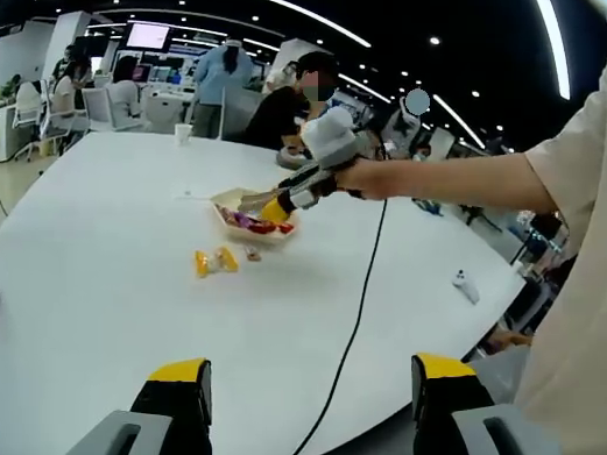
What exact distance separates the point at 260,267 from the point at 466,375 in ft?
1.31

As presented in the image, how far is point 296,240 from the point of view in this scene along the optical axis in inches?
22.36

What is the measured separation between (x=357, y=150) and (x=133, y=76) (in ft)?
9.57

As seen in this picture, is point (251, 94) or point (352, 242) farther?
point (251, 94)

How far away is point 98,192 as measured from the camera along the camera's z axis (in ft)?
1.44

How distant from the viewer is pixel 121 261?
32.3cm

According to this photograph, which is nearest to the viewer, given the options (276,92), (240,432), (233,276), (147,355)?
(240,432)

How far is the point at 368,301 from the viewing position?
46.5 centimetres

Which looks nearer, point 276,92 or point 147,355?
point 147,355

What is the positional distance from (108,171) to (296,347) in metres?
0.67

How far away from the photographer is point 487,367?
29.9 centimetres

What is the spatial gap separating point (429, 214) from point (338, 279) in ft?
3.57

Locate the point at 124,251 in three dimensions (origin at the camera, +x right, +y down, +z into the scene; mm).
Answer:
(-308, 36, 341)

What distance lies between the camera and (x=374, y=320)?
42.3 centimetres

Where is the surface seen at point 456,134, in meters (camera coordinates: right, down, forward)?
(3.551, -2.261, 4.708)

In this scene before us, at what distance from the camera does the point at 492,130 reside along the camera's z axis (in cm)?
392.5

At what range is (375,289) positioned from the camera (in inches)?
20.15

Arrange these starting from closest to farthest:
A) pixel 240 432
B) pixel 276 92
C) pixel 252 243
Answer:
pixel 240 432 → pixel 252 243 → pixel 276 92

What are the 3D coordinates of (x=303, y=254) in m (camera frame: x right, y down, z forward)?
(0.000, 0.057, 0.526)

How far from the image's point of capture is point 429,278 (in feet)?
2.11

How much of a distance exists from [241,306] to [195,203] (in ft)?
1.03

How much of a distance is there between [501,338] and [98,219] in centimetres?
132.6

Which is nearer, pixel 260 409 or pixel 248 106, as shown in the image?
pixel 260 409
